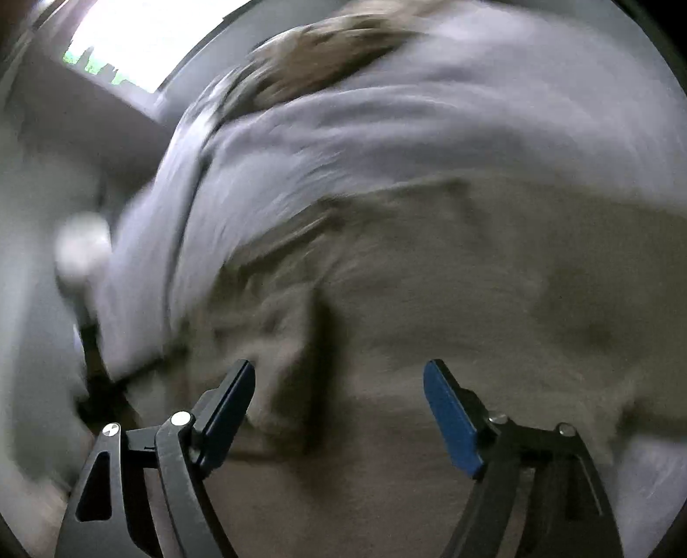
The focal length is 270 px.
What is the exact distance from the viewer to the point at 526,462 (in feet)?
0.174

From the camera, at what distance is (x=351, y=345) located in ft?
0.595

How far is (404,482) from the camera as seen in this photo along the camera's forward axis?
122mm

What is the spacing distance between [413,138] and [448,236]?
107 mm

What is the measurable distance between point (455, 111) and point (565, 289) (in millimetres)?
180

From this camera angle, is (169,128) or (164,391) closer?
(164,391)

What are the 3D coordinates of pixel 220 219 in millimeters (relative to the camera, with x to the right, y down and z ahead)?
(-188, -94, 380)

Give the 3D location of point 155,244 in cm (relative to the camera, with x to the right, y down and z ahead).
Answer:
(-41.8, -8.4, 49.5)

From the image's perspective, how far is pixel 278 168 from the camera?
1.074 ft

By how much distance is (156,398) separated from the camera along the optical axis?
295mm

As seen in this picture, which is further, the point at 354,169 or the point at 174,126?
the point at 174,126

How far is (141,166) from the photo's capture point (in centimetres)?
156.9

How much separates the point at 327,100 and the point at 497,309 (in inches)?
12.35

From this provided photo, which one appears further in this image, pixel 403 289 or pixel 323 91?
pixel 323 91

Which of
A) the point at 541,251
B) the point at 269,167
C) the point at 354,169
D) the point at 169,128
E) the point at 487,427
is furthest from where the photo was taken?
the point at 169,128

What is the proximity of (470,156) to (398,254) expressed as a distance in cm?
10.2

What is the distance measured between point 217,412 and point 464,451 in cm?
8.2

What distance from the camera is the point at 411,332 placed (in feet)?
0.536

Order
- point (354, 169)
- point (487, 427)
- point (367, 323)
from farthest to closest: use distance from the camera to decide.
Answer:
point (354, 169) > point (367, 323) > point (487, 427)

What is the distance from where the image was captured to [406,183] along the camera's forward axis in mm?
208

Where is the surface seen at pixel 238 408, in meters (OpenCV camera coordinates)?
(-0.040, 0.049, 0.090)

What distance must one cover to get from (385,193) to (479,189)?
0.254 feet

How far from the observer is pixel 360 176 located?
0.783ft
